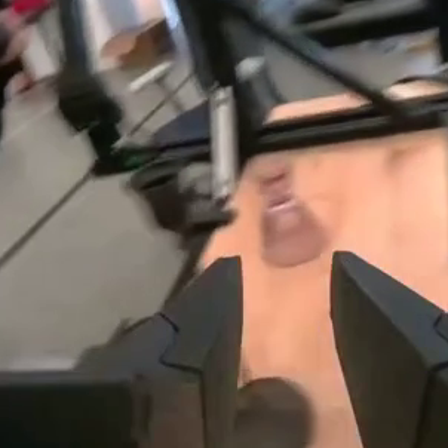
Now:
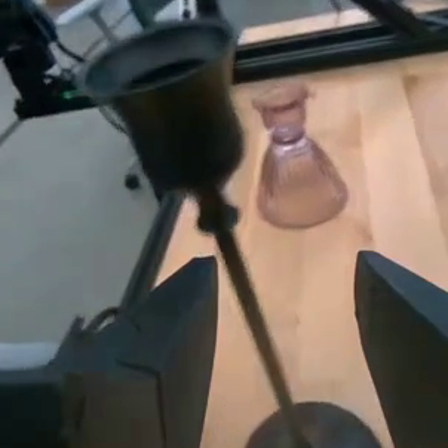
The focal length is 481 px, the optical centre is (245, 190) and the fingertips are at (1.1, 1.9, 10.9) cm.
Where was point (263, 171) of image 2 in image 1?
[262, 223]
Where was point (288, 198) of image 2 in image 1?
[280, 244]
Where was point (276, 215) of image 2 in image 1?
[272, 257]
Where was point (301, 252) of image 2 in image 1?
[286, 284]
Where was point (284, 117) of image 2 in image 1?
[273, 186]
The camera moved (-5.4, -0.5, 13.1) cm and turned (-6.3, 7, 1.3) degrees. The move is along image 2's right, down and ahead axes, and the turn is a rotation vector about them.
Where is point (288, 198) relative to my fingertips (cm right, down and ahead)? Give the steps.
Same point in image 1: (280, 244)
Lens distortion: small
Corrected for the turn = (280, 244) rotated by (6.3, -7, -1.3) degrees = (222, 191)
Disparity in x = 222 - 288 = -66 px
Pixels from centre = 222 - 245 = -23 px
Depth = (focal length * move right - pixels from centre * move ahead) / disparity = (481 * (-5.4) - (-23) * 13.1) / (-66) = (-2597.4 - (-301.3)) / (-66) = -2296.1 / (-66) = 34.8 cm
Right of the camera = (x - centre x) * depth / focal length = (288 - 245) * 34.8 / 481 = 3.1 cm
Down from the camera = (y - centre y) * depth / focal length = (198 - 190) * 34.8 / 481 = 0.6 cm
From the fingertips = (right, down, depth) - fingertips = (3.1, 0.6, 34.8) - (1.1, 1.9, 10.9) = (2.0, -1.3, 23.9) cm
Between the fingers? no
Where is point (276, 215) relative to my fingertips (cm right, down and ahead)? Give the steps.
Same point in image 1: (272, 257)
Lens distortion: small
Corrected for the turn = (272, 257) rotated by (6.3, -7, -1.3) degrees = (214, 204)
Disparity in x = 214 - 276 = -62 px
Pixels from centre = 214 - 245 = -31 px
Depth = (focal length * move right - pixels from centre * move ahead) / disparity = (481 * (-5.4) - (-31) * 13.1) / (-62) = (-2597.4 - (-406.1)) / (-62) = -2191.3 / (-62) = 35.3 cm
Right of the camera = (x - centre x) * depth / focal length = (276 - 245) * 35.3 / 481 = 2.3 cm
Down from the camera = (y - centre y) * depth / focal length = (215 - 190) * 35.3 / 481 = 1.8 cm
From the fingertips = (right, down, depth) - fingertips = (2.3, 1.8, 35.3) - (1.1, 1.9, 10.9) = (1.2, -0.1, 24.4) cm
Between the fingers? no
